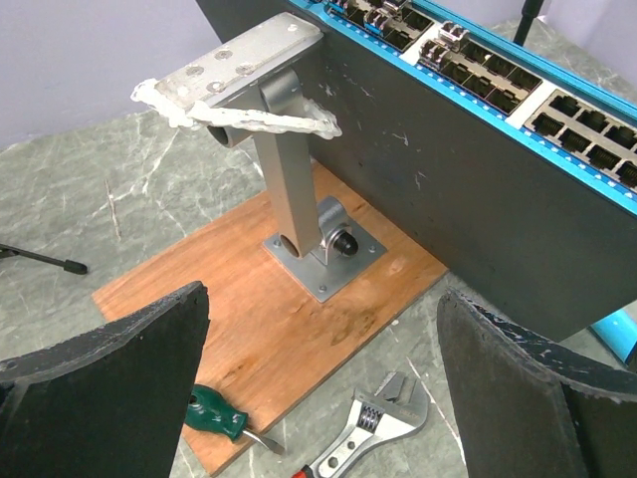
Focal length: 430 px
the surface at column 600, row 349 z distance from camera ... 422 mm
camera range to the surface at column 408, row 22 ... 232 mm
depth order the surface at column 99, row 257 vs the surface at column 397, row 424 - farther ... The surface at column 99, row 257
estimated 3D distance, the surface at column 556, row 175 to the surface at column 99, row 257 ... 466 mm
